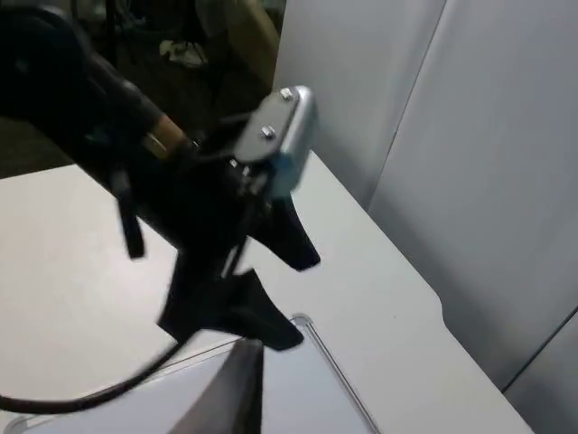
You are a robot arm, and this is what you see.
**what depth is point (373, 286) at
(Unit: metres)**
The camera is 0.872 metres from point (373, 286).

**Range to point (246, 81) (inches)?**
The depth is 110.3 inches.

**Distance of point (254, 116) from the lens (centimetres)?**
Somewhere near 32.9 centimetres.

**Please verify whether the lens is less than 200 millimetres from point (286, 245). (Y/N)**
N.

